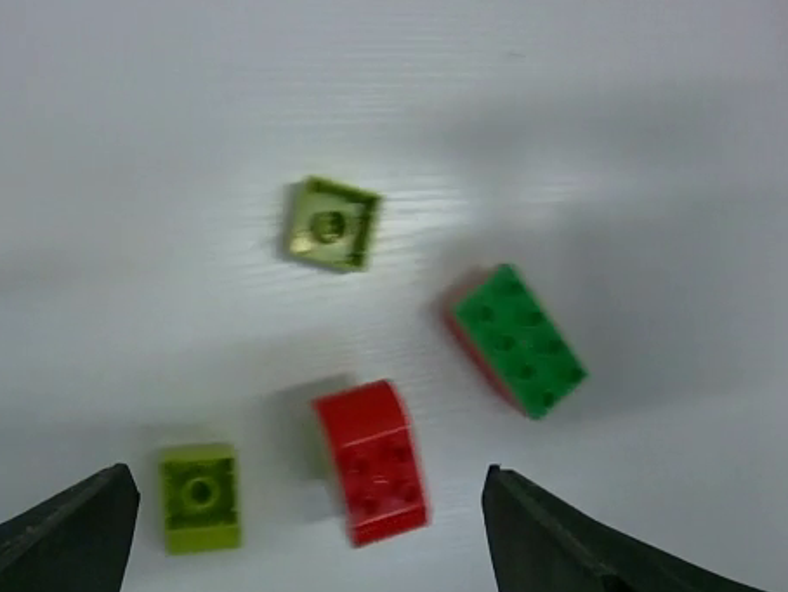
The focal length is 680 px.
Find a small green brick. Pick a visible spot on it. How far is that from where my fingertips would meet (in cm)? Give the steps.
Where the fingertips would meet: at (307, 481), depth ~ 14.9 cm
Small green brick: at (502, 318), depth ~ 28.3 cm
Forward = object depth - fingertip depth = 28.3 - 14.9 = 13.4 cm
Right of the fingertips ~ 7.5 cm
Down from the fingertips ~ -5.1 cm
Distance = sqrt(forward**2 + right**2 + down**2) = sqrt(13.4**2 + 7.5**2 + (-5.1)**2) = 16.2 cm
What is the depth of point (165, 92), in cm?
26.6
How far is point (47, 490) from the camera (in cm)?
28.3
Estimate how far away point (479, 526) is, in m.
0.329
